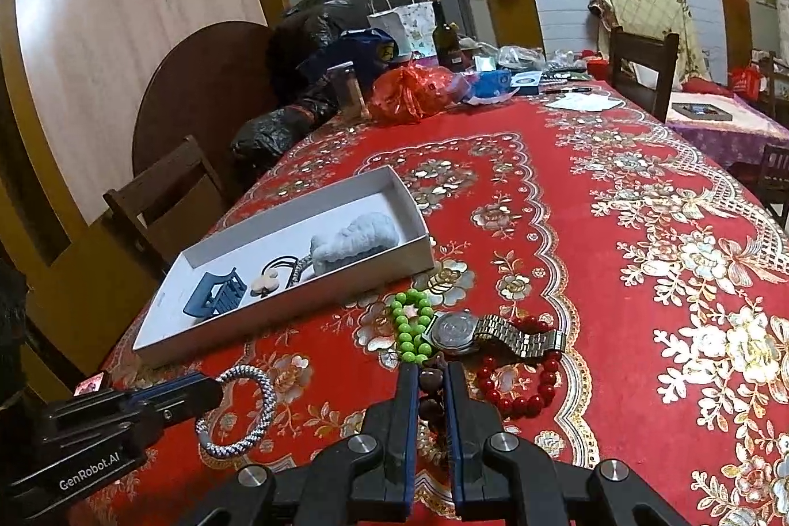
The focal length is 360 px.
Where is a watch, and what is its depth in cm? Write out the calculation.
Location: (456, 333)
Edge pixels: (425, 330), (565, 339)
Size in the image = √((565 - 425)² + (339 - 330)²) = 140 px
Physical size ≈ 9.6 cm
Distance = focal length · physical size / size in the image = 360 · 9.6 / 140 = 24.7 cm
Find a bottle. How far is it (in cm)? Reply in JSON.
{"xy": [443, 34], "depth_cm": 87.6}
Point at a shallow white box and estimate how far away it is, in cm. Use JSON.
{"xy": [283, 229], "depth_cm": 46.6}
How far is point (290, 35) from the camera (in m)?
1.166
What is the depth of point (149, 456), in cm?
21.6
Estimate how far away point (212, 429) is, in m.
0.231
